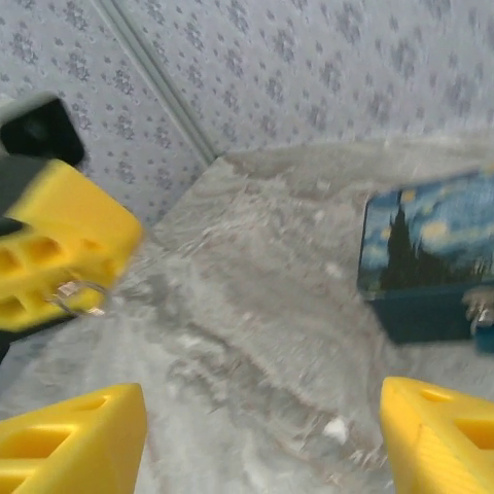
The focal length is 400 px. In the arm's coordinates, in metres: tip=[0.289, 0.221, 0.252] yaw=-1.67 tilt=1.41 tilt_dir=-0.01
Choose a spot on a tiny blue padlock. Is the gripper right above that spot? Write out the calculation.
Tiny blue padlock: pixel (488, 327)
Where the gripper would land: below the image
Error right in the image ≈ 0.080 m
Error up in the image ≈ 0.147 m
Image right, in the arm's axes = (cos(yaw), sin(yaw)) = (cos(-1.67), sin(-1.67)) = (-0.099, -0.995)
Image up, in the arm's axes = (-sin(yaw), cos(yaw)) = (0.995, -0.099)
Move = error right × image right + error up × image up = 0.080 × (-0.099, -0.995) + 0.147 × (0.995, -0.099) = (0.138, -0.094) m
New position = tip + move = (0.289, 0.221) + (0.138, -0.094) = (0.427, 0.127) m
Length of the move = √(0.138² + (-0.094)²) = 0.167 m
Lined up (within 0.02 m)? 0.167 ≥ 0.02, so no
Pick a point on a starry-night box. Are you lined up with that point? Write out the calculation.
Starry-night box: pixel (483, 252)
Where the gripper would land: below the image
Error right in the image ≈ 0.097 m
Error up in the image ≈ 0.173 m
Image right, in the arm's axes = (cos(yaw), sin(yaw)) = (cos(-1.67), sin(-1.67)) = (-0.099, -0.995)
Image up, in the arm's axes = (-sin(yaw), cos(yaw)) = (0.995, -0.099)
Move = error right × image right + error up × image up = 0.097 × (-0.099, -0.995) + 0.173 × (0.995, -0.099) = (0.163, -0.114) m
New position = tip + move = (0.289, 0.221) + (0.163, -0.114) = (0.452, 0.107) m
Length of the move = √(0.163² + (-0.114)²) = 0.199 m
Lined up (within 0.02 m)? 0.199 ≥ 0.02, so no
